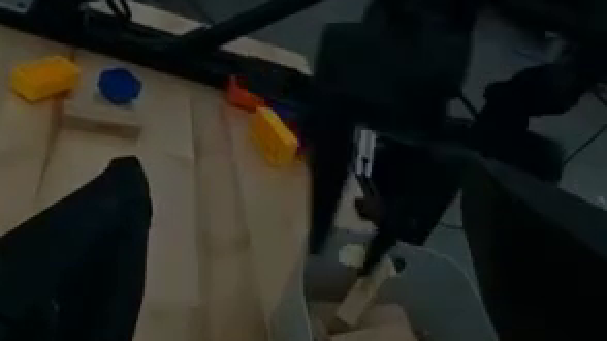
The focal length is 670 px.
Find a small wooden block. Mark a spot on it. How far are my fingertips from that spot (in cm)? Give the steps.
Where the fingertips would meet: at (314, 195), depth: about 11.0 cm
Small wooden block: at (98, 116), depth: about 63.7 cm
Forward = object depth - fingertip depth = 63.7 - 11.0 = 52.7 cm
Right of the fingertips: about -15.7 cm
Down from the fingertips: about 1.7 cm
Total distance = sqrt(forward^2 + right^2 + down^2) = sqrt(52.7^2 + (-15.7)^2 + 1.7^2) = 55.0 cm
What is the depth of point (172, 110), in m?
0.721
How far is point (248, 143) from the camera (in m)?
0.722
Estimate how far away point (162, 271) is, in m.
0.508
